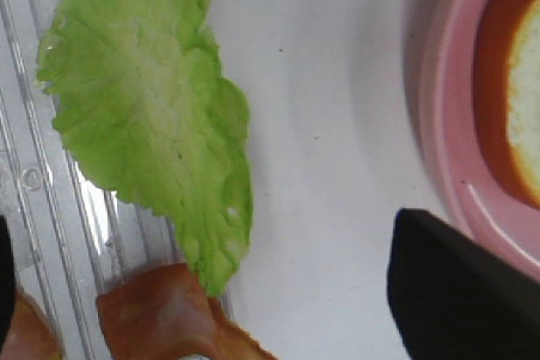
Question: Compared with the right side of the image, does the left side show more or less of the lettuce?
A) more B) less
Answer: A)

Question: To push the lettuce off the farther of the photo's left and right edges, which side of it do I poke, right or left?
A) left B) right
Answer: A)

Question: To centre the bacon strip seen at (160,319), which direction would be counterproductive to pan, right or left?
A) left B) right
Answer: B)

